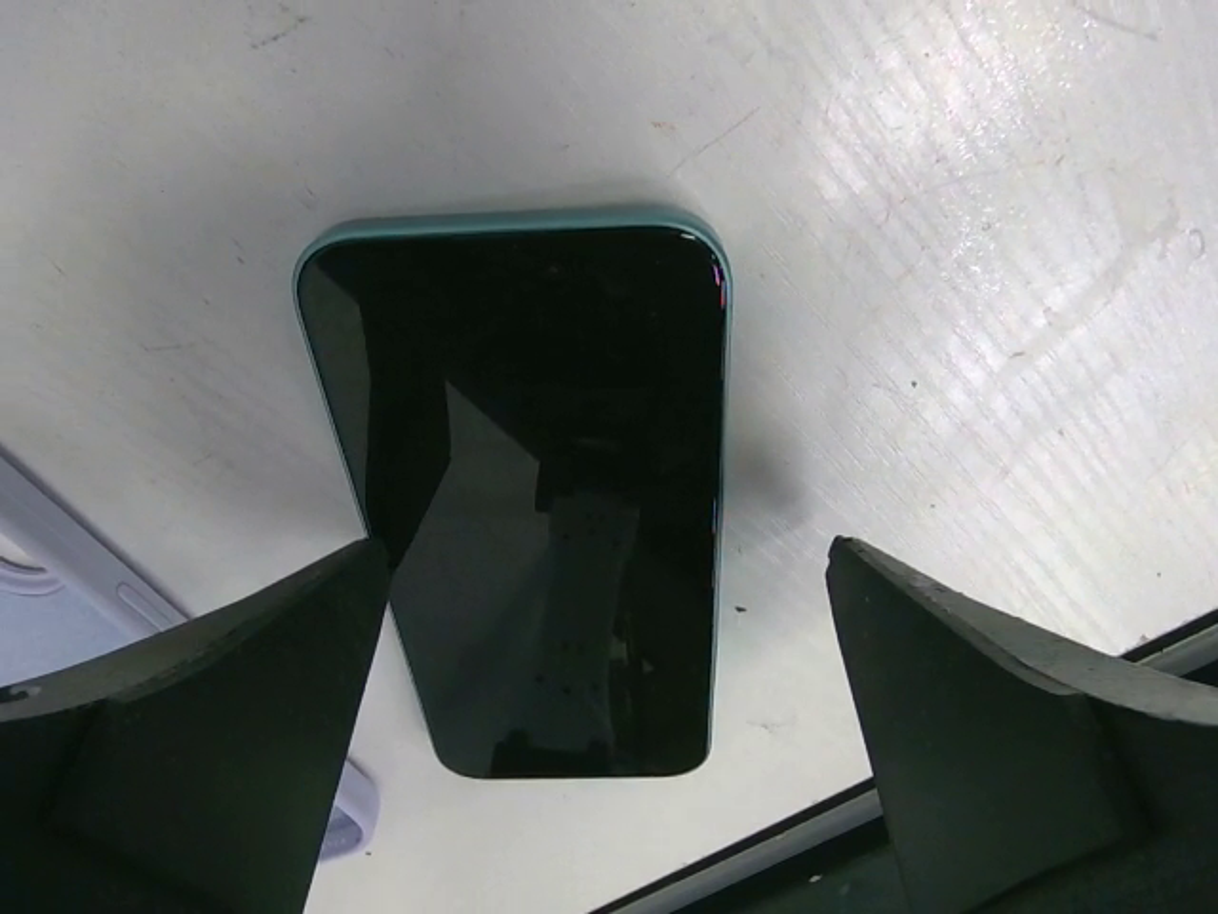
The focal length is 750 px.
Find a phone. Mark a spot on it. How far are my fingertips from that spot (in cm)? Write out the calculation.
Where the fingertips would meet: pixel (591, 560), depth ≈ 14.9 cm
Phone: pixel (522, 370), depth ≈ 12.8 cm
Ahead = object depth - fingertip depth = 12.8 - 14.9 = -2.1 cm
Right of the fingertips ≈ -1.2 cm
Down from the fingertips ≈ -3.5 cm
Total distance = √(ahead² + right² + down²) = √((-2.1)² + (-1.2)² + (-3.5)²) = 4.3 cm
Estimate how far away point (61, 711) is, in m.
0.067
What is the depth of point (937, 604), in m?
0.105
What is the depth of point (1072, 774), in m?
0.070
